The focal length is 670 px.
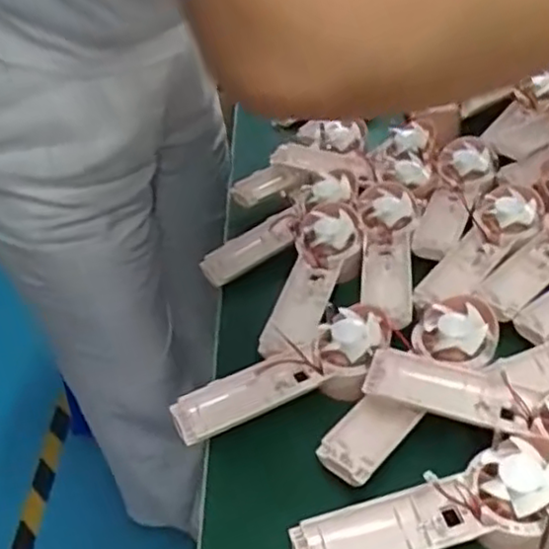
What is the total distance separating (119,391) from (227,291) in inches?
13.07

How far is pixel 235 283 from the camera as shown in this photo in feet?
2.126

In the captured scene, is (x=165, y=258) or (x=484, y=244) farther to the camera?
(x=165, y=258)

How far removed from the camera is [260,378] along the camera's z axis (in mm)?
507

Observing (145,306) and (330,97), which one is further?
(145,306)

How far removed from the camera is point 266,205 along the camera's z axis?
0.695 metres

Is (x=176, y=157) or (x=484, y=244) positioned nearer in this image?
(x=484, y=244)

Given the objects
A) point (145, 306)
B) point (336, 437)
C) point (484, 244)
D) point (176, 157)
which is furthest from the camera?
point (176, 157)

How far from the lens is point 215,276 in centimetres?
63.9

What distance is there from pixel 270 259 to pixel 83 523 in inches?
32.44

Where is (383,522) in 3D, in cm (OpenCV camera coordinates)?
(6.8, 15.4, 41.1)

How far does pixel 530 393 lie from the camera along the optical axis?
46.5 centimetres

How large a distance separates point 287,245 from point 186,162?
1.093 ft

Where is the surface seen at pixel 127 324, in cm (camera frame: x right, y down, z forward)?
(-17.5, 6.0, 81.2)

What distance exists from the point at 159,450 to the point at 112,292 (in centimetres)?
35.8

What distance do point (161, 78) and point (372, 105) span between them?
0.447 meters

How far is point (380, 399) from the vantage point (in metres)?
0.469

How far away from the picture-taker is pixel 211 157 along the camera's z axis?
3.122ft

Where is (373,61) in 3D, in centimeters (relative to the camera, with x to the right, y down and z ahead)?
(4.7, -10.2, 32.0)

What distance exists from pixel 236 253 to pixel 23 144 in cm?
23.5

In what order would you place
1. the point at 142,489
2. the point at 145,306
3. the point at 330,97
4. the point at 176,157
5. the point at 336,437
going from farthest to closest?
the point at 142,489
the point at 176,157
the point at 145,306
the point at 336,437
the point at 330,97

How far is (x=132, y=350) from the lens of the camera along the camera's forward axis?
0.842m

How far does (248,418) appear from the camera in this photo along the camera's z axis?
0.488 m
